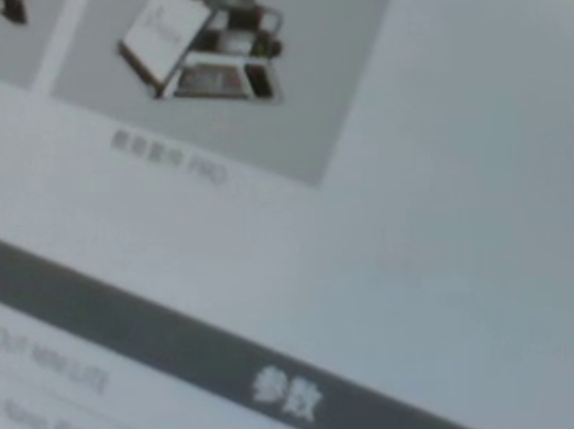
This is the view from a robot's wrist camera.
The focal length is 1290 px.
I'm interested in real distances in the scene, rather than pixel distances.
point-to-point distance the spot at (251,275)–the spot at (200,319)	0.3 inches
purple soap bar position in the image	not in this picture
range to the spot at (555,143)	5.8 inches
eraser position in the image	no eraser in this image
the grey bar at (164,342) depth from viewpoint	6.6 inches
